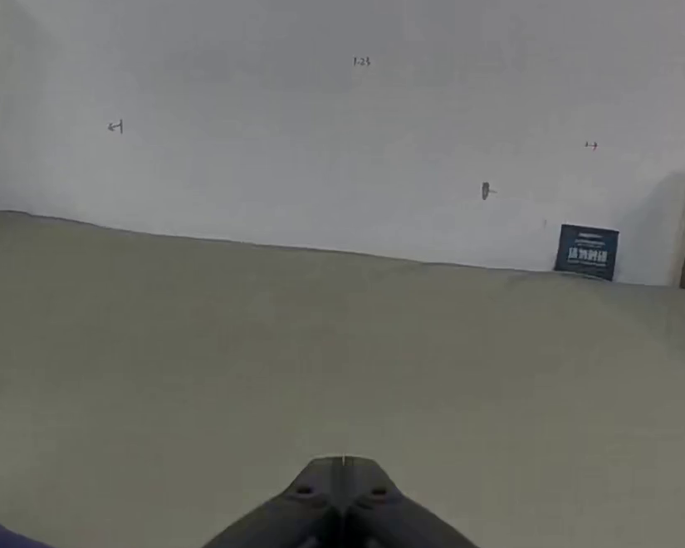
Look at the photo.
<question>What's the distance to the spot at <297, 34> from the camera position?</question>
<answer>The camera is 1052 mm from the spot at <297, 34>.</answer>
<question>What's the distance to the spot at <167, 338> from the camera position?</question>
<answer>The camera is 591 mm from the spot at <167, 338>.</answer>
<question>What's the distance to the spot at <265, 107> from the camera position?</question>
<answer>The camera is 1107 mm from the spot at <265, 107>.</answer>
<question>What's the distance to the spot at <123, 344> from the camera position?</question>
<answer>The camera is 559 mm from the spot at <123, 344>.</answer>
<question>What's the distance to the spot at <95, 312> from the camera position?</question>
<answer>The camera is 633 mm from the spot at <95, 312>.</answer>
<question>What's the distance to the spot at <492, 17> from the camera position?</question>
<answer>The camera is 1009 mm from the spot at <492, 17>.</answer>
